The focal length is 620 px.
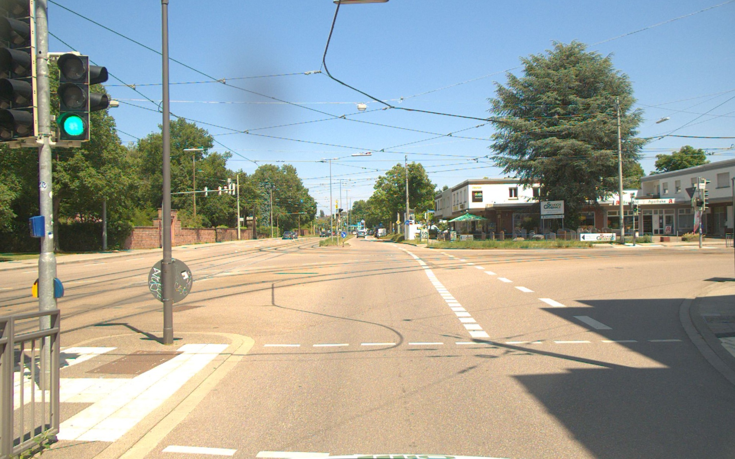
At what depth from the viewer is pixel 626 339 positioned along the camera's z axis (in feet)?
28.1

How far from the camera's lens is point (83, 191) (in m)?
45.3

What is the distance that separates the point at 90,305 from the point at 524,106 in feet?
174

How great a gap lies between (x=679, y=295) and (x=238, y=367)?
10.5 m

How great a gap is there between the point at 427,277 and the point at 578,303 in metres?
7.56

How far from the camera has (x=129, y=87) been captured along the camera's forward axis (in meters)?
17.2

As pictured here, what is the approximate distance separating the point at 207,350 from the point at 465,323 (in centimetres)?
422

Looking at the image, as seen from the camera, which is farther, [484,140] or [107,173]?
[484,140]

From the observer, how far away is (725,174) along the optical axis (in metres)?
58.2

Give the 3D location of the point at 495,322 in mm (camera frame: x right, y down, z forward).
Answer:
(2002, 1514, 10162)

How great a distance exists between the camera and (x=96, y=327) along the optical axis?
32.8 ft

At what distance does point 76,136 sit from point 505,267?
19648mm

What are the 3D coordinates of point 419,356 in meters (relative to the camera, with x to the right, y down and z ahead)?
(0.58, 1.55, 7.68)

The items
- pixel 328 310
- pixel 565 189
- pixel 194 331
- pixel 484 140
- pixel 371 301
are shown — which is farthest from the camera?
pixel 484 140

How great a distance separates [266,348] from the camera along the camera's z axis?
822cm

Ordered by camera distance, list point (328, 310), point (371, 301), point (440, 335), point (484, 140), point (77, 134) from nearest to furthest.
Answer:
point (77, 134)
point (440, 335)
point (328, 310)
point (371, 301)
point (484, 140)

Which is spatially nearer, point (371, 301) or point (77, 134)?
point (77, 134)

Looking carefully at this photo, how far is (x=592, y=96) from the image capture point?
188 feet

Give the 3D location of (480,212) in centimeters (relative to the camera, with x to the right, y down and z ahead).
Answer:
(1316, -155, 7612)

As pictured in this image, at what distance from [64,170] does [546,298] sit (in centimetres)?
4257

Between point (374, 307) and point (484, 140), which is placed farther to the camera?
point (484, 140)

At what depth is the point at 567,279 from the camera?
58.7ft

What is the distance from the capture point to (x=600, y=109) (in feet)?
191
